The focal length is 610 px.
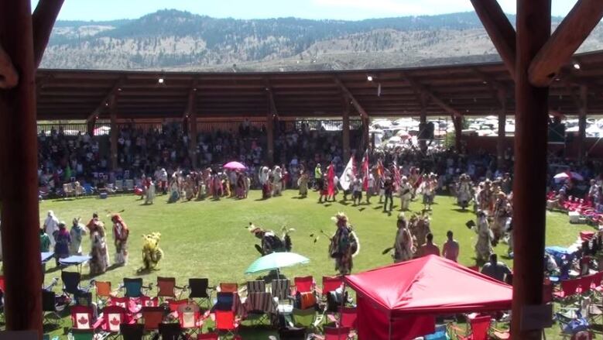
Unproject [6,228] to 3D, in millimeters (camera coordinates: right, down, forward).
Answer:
(-1840, 362, 3778)

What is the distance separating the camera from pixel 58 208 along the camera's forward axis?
23.9 metres

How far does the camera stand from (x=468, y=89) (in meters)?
30.7

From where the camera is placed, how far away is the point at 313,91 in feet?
113

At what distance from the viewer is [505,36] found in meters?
4.20

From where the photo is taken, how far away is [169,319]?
392 inches

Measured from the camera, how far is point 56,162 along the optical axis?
3124 cm

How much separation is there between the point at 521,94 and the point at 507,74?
78.8 ft

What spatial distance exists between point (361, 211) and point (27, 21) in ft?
62.0

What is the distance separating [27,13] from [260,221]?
55.1 feet

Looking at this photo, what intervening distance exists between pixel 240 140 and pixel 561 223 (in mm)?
20260

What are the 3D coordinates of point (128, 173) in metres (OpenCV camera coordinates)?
(-8.79, 0.16, 30.83)

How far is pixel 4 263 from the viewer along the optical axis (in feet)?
12.5

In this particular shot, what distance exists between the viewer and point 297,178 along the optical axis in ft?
96.9

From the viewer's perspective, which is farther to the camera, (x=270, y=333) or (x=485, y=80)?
(x=485, y=80)

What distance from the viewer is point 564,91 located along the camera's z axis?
28.5 meters

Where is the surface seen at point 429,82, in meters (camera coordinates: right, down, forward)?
(6.52, -4.46, 30.89)

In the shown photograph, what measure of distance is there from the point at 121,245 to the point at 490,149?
28561mm

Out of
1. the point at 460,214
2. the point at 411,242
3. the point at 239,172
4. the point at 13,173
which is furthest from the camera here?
the point at 239,172

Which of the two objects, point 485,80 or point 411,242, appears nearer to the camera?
point 411,242

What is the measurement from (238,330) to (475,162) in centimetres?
2313

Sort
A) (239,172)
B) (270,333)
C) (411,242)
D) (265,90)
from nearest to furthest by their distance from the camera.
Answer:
1. (270,333)
2. (411,242)
3. (239,172)
4. (265,90)

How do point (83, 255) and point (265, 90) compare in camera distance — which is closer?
point (83, 255)
